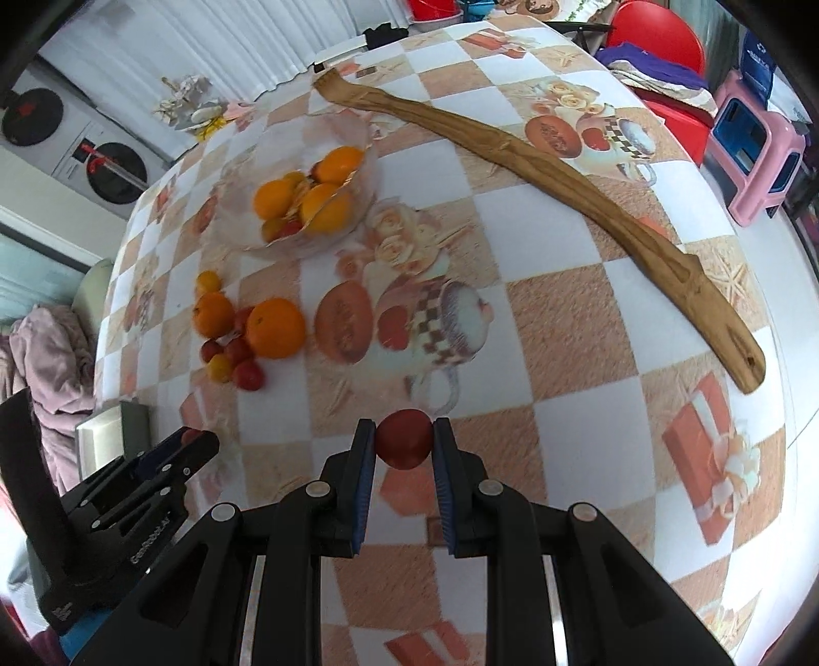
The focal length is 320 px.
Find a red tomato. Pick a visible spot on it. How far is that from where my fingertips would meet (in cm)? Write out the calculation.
Where the fingertips would meet: at (404, 436), depth ≈ 12.9 cm
Red tomato: at (405, 433), depth ≈ 10.9 cm
Ahead = object depth - fingertip depth = 10.9 - 12.9 = -2.0 cm
Right of the fingertips ≈ 0.0 cm
Down from the fingertips ≈ -0.7 cm
Total distance = sqrt(ahead^2 + right^2 + down^2) = sqrt((-2.0)^2 + 0.0^2 + (-0.7)^2) = 2.1 cm
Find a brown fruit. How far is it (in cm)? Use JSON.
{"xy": [249, 375], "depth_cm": 18.7}
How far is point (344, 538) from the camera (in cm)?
6.0
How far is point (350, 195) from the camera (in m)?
0.17
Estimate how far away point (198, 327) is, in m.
0.20
